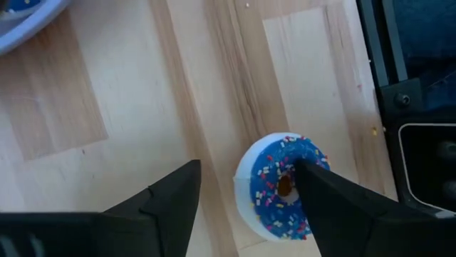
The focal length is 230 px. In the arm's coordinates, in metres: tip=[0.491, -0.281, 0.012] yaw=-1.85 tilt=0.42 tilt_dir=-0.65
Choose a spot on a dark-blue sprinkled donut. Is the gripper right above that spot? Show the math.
Dark-blue sprinkled donut: pixel (279, 187)
Where the gripper would land: (251, 171)
Error right in the picture ≈ 0.010 m
Error up in the picture ≈ -0.005 m
Picture right, in the arm's axes = (cos(yaw), sin(yaw)) = (cos(-1.85), sin(-1.85)) = (-0.276, -0.961)
Picture up, in the arm's axes = (-sin(yaw), cos(yaw)) = (0.961, -0.276)
Move = error right × picture right + error up × picture up = 0.010 × (-0.276, -0.961) + (-0.005) × (0.961, -0.276) = (-0.008, -0.008) m
New position = tip + move = (0.491, -0.281) + (-0.008, -0.008) = (0.483, -0.289) m
Distance to move = √((-0.008)² + (-0.008)²) = 0.011 m
Lined up (within 0.02 m)? 0.011 < 0.02, so yes
